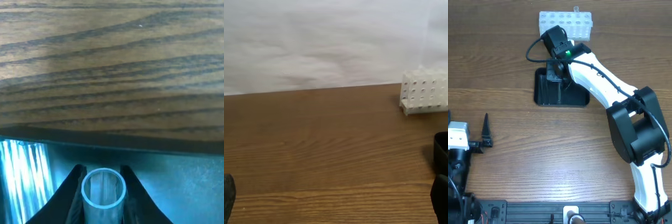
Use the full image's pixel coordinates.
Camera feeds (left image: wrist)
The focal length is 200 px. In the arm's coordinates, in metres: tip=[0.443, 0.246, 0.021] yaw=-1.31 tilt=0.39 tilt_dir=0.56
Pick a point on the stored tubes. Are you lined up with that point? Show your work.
Stored tubes: pixel (22, 171)
Spot straight below the gripper: (109, 156)
Gap right in the image ≈ -0.057 m
Gap up in the image ≈ -0.014 m
Image right, in the arm's axes = (cos(yaw), sin(yaw)) = (cos(-1.31), sin(-1.31)) = (0.258, -0.966)
Image up, in the arm's axes = (-sin(yaw), cos(yaw)) = (0.966, 0.258)
Move = gap right × image right + gap up × image up = -0.057 × (0.258, -0.966) + (-0.014) × (0.966, 0.258) = (-0.028, 0.051) m
New position = tip + move = (0.443, 0.246) + (-0.028, 0.051) = (0.415, 0.297) m
Distance to move = √((-0.028)² + 0.051²) = 0.058 m
Lined up (within 0.02 m)? 0.058 ≥ 0.02, so no
